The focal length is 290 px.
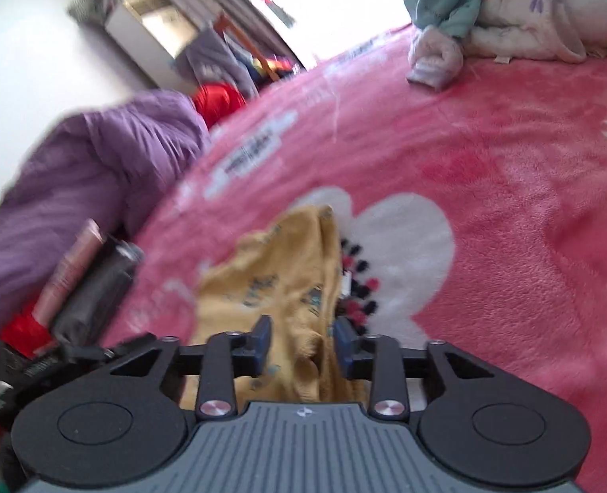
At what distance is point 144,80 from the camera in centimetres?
167.2

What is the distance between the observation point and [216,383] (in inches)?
2.59

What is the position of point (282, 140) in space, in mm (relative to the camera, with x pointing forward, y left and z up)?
(475, 35, 179)

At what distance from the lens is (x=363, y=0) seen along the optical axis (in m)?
2.33

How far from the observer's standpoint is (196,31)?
1663 mm

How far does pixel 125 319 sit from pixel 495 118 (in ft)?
1.83

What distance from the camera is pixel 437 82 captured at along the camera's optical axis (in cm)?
27.3

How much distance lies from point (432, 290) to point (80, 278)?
55.1cm

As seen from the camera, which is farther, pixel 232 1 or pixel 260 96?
pixel 232 1

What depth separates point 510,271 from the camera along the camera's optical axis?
132 mm

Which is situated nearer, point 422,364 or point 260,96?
point 422,364

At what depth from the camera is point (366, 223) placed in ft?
0.73

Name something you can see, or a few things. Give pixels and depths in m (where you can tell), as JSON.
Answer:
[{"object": "purple quilt", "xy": [100, 158], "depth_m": 0.673}, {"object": "yellow garment", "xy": [283, 273]}, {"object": "dark bottle", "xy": [96, 289], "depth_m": 0.442}]

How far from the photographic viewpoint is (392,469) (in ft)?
0.13

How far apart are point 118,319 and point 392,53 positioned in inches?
28.63

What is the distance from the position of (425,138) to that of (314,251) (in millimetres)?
161

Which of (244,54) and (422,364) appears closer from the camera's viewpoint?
(422,364)

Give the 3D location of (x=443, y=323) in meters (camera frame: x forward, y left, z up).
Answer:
(0.142, -0.075, -0.041)
